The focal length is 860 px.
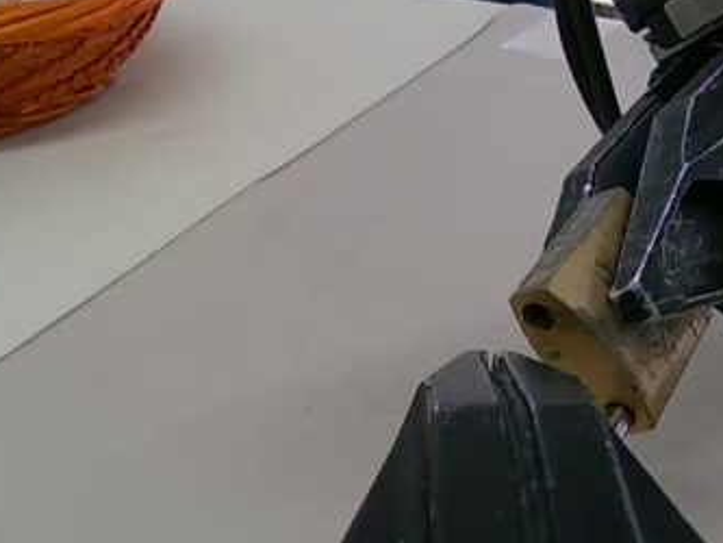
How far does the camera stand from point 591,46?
0.634ft

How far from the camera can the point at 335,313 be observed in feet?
1.07

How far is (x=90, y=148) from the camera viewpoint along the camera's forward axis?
0.45 metres

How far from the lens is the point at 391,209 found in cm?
39.3

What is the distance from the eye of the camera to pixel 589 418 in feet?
0.24

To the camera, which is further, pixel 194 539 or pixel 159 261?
pixel 159 261

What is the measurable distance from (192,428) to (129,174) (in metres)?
0.19

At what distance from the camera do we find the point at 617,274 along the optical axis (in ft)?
0.33

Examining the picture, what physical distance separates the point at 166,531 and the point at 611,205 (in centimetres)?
17.5

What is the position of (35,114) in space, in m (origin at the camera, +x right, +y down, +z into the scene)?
(-0.171, -0.082, 0.471)

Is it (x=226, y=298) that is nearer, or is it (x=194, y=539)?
(x=194, y=539)

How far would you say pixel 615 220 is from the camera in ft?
0.34

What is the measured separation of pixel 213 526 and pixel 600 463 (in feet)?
0.62

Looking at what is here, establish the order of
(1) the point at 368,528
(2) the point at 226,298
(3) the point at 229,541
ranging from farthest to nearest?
(2) the point at 226,298 → (3) the point at 229,541 → (1) the point at 368,528

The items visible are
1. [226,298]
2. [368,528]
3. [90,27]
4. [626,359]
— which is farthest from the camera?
[90,27]

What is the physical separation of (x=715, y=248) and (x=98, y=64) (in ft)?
1.41

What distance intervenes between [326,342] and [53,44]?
0.748ft

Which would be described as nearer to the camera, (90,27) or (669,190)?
(669,190)

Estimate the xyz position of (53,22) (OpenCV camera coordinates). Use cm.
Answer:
(-14.5, -11.7, 42.5)

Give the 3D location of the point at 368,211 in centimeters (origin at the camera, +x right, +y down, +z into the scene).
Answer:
(0.3, -2.6, 39.2)

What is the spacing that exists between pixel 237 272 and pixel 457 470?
0.29 metres

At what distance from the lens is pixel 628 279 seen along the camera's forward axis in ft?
0.32

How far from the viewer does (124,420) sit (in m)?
0.28
